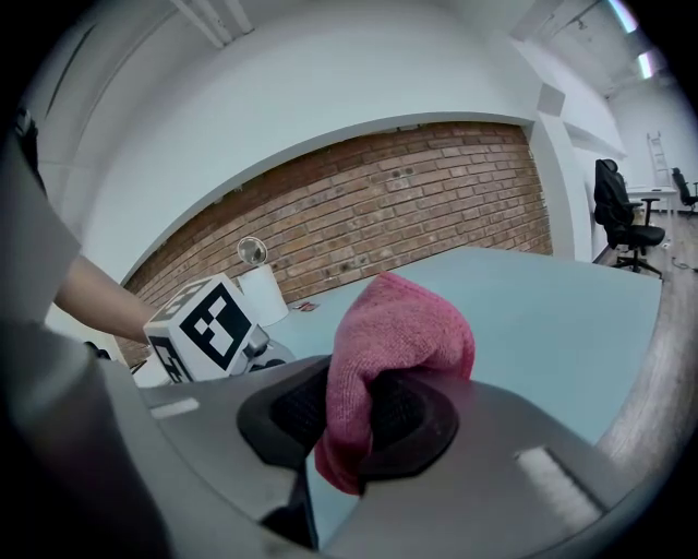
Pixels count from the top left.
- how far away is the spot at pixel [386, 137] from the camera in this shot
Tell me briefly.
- Its depth is about 26.3 in.
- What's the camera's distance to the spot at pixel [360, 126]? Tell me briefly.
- Maybe 22.1 in.
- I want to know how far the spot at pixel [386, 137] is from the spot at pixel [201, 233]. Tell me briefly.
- Roughly 45.6 in in a straight line.
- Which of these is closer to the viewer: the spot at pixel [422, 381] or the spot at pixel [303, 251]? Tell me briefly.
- The spot at pixel [422, 381] is in front.
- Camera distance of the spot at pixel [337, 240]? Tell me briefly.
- Estimated at 30.2 in.
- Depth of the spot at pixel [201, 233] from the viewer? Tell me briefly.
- Estimated at 29.8 in.
